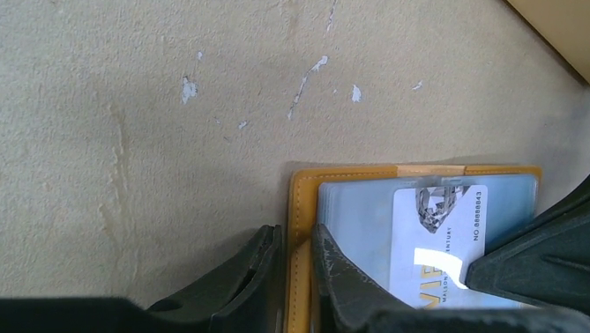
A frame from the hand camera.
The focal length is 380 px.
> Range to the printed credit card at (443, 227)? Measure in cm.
17.8 cm
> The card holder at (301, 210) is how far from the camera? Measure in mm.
153 mm
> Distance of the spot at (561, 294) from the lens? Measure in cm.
17.4 cm
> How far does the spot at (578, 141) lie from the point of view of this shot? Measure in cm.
25.7 cm
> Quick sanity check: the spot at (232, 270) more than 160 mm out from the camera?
no
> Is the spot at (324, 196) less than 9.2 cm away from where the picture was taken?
no
